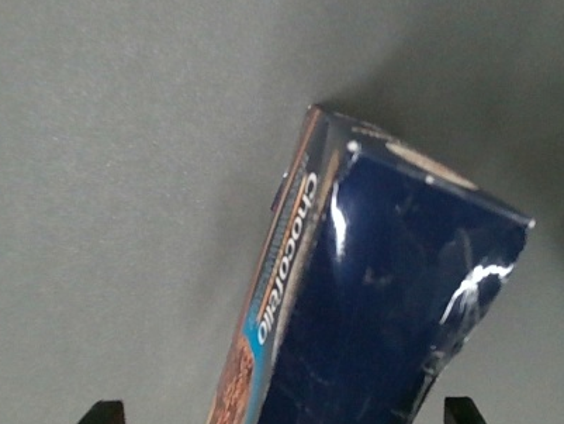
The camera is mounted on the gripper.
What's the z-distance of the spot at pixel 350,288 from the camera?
0.104 metres.
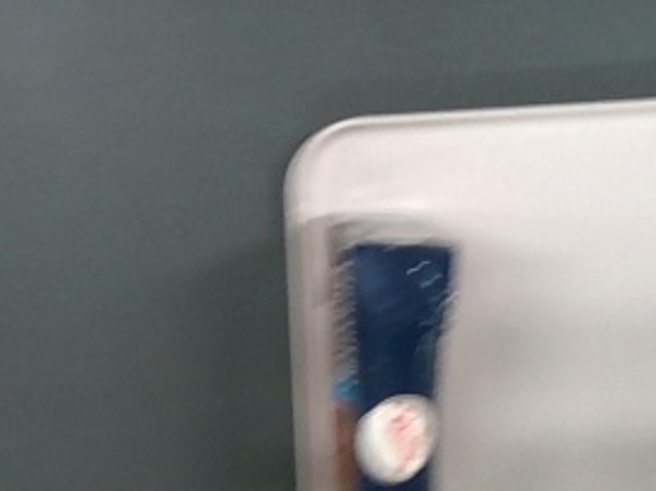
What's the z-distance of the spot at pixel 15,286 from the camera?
0.444 metres.
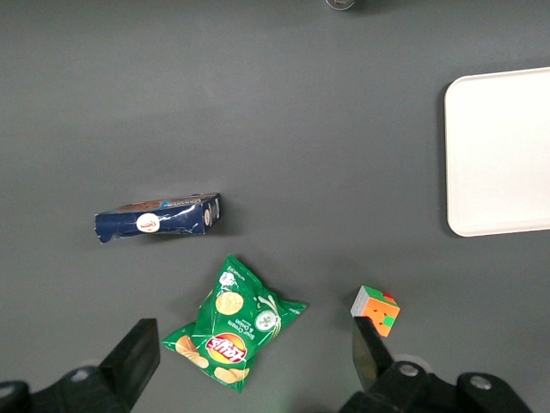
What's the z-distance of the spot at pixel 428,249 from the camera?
0.537 metres.
